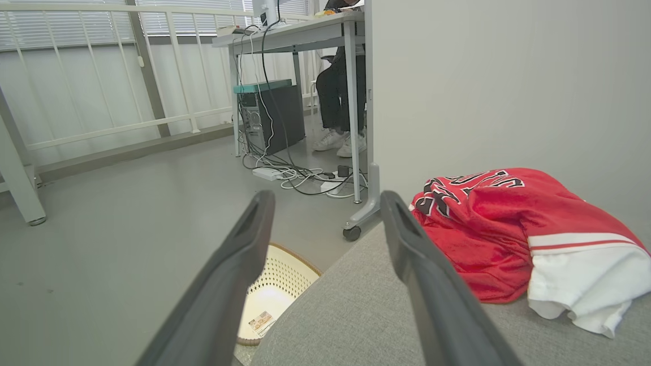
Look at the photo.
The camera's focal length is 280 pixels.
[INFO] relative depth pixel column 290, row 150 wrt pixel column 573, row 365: 192.1 cm
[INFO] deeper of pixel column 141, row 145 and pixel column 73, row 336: pixel column 141, row 145
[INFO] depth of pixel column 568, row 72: 58.0 cm
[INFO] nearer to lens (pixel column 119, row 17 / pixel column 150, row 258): pixel column 150, row 258
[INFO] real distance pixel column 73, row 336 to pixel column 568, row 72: 146.9 cm
